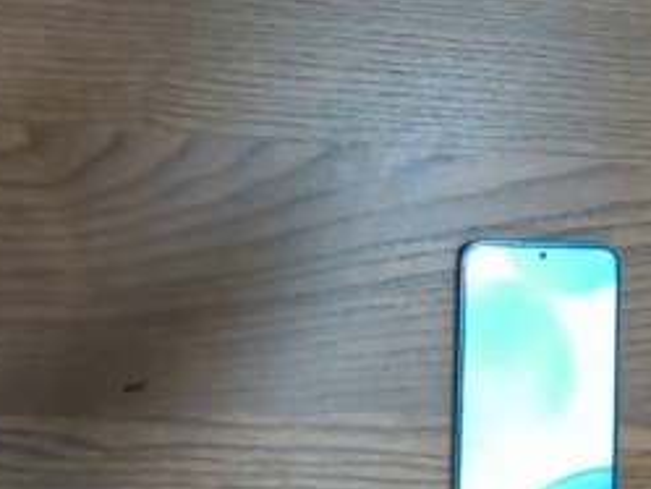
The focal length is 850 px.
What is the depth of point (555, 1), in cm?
40.3
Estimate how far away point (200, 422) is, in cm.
36.5
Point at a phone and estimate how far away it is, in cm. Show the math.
Location: (539, 286)
Edge pixels: (455, 418), (615, 423)
Size in pixels = √((615 - 455)² + (423 - 418)²) = 160 px
Real size ≈ 7.4 cm
Depth = focal length × real size / size in pixels = 850 × 7.4 / 160 = 39.3 cm
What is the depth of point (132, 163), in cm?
36.6
